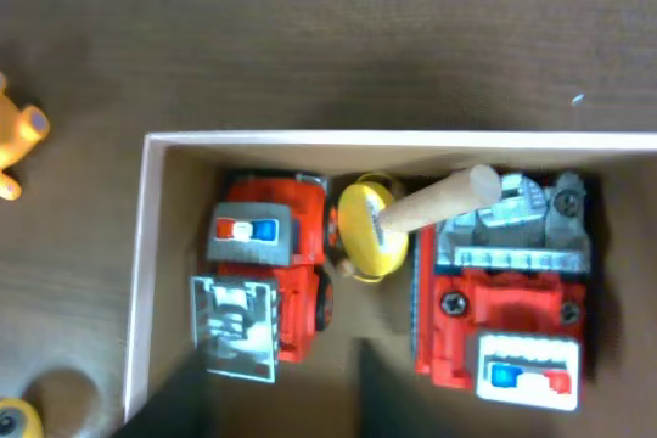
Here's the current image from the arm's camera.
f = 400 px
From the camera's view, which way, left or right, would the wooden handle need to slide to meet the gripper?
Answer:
Left
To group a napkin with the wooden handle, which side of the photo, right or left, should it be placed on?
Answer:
Right
